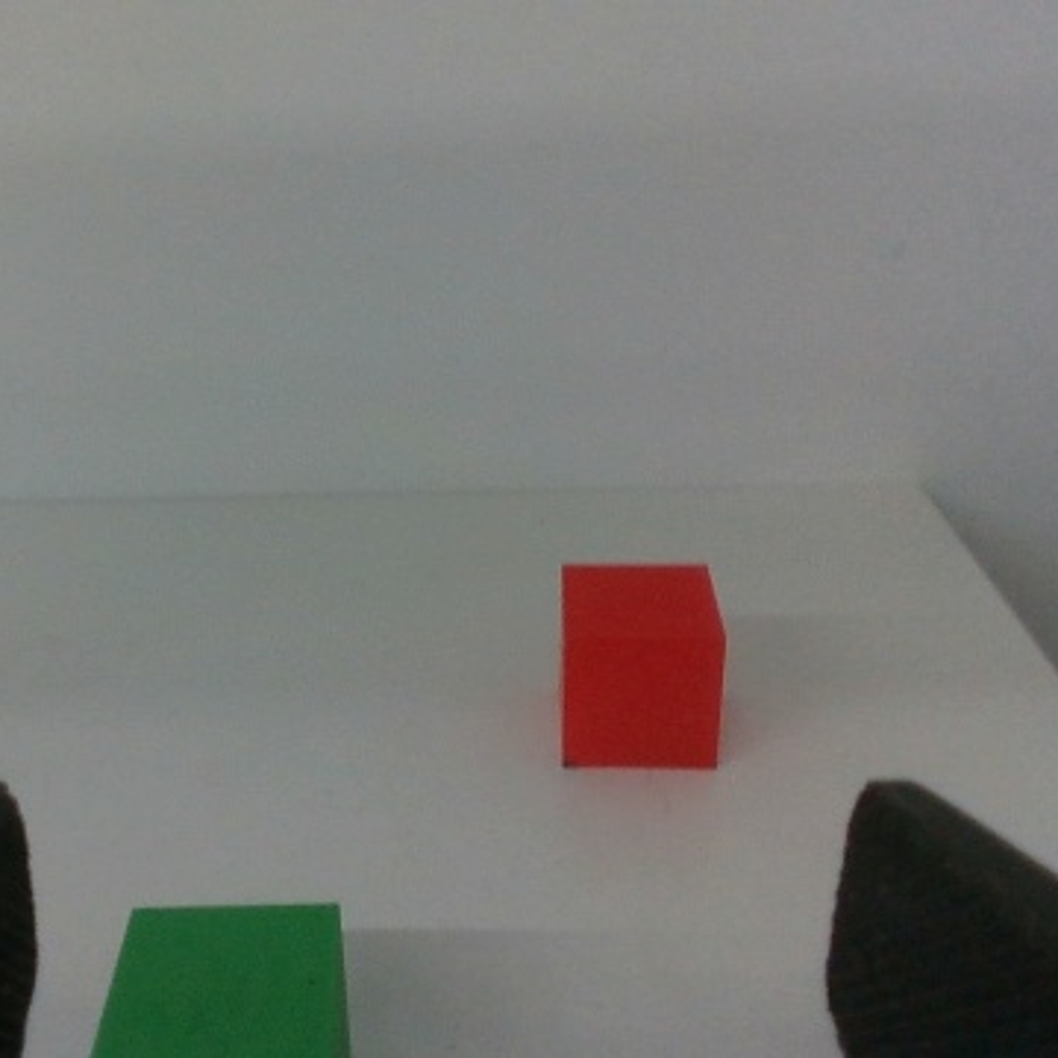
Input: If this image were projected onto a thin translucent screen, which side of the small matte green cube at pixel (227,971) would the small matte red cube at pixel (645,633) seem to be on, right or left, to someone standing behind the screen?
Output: Left
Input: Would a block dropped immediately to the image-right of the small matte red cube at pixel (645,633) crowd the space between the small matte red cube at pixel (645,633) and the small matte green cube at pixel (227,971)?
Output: No
